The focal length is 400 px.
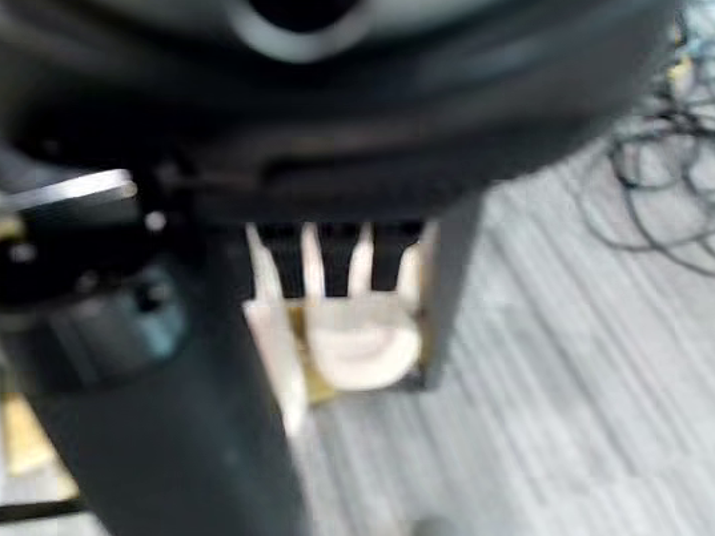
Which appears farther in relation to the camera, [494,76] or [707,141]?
[707,141]

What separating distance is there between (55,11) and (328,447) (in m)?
0.61

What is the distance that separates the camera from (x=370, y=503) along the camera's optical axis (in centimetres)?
53.7

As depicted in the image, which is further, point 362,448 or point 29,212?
point 362,448

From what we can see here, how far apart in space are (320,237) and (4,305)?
6.4 centimetres

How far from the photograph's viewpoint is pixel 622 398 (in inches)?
21.35

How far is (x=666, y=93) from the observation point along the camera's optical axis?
0.69 metres

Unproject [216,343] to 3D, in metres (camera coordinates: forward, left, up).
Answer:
(0.064, 0.023, -0.012)

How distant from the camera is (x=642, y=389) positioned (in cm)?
54.3

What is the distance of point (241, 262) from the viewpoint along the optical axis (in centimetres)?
9.3

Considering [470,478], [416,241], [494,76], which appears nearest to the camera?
[494,76]

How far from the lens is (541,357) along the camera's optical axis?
57.8 cm

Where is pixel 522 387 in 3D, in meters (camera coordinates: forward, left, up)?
(0.566, -0.228, -0.166)

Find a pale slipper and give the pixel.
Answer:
[361,338]

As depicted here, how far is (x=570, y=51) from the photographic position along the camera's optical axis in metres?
0.05

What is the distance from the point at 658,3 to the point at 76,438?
0.322 feet

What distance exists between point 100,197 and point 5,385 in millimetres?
487

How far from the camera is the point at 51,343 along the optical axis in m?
0.05
